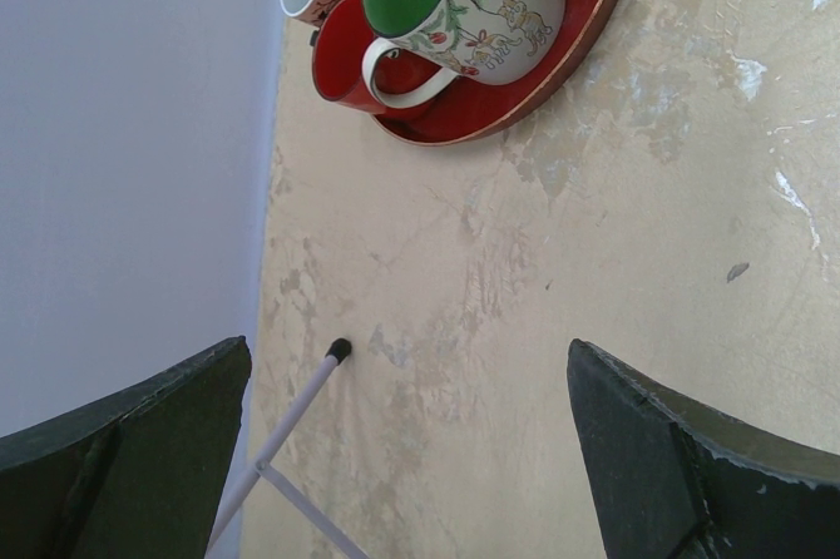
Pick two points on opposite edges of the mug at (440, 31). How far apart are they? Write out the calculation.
Physical size ≈ 13.3 cm
Endpoints: (374, 31), (558, 31)
Size in pixels = 558 − 374 = 184 px
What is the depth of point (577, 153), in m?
0.380
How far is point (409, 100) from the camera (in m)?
0.444
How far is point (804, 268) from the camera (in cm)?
28.0
